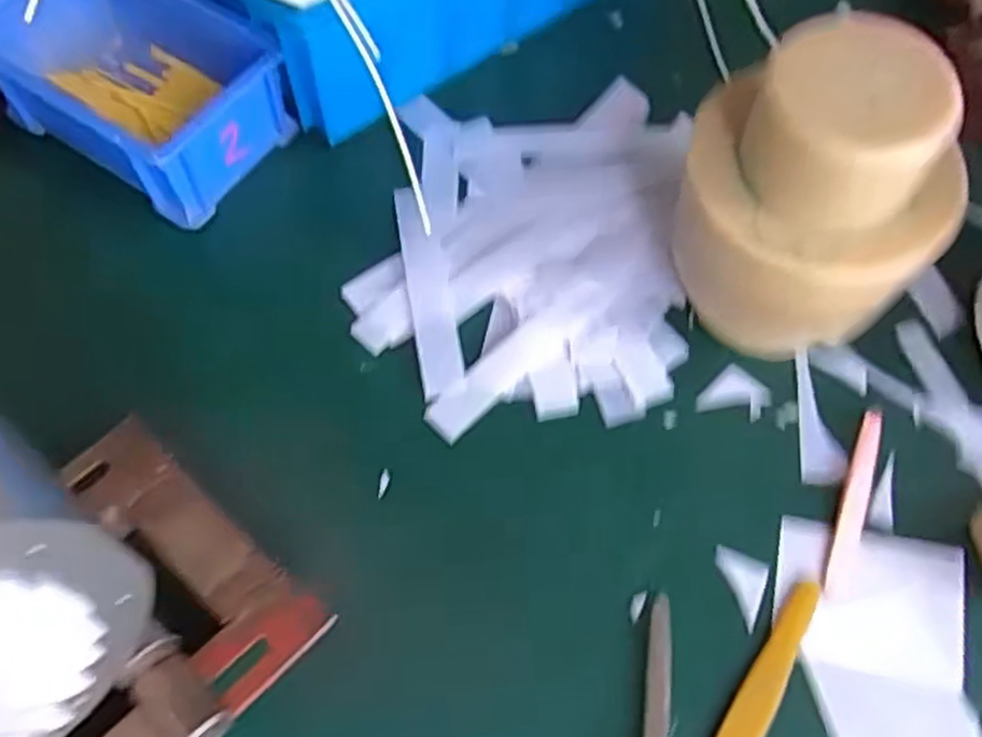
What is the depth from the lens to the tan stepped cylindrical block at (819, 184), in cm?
35.1
